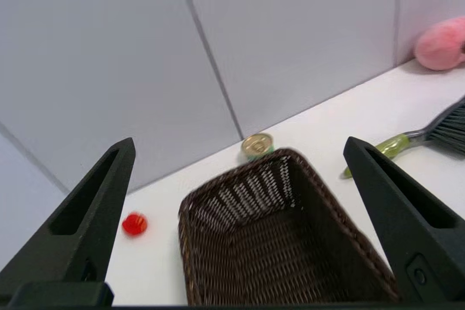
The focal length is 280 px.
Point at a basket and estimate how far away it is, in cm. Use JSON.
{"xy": [184, 207], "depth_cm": 41.0}
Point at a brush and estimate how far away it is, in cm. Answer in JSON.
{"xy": [455, 125], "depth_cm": 44.1}
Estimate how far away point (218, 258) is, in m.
0.389
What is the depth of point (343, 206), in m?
0.429
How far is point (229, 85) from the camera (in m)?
0.571
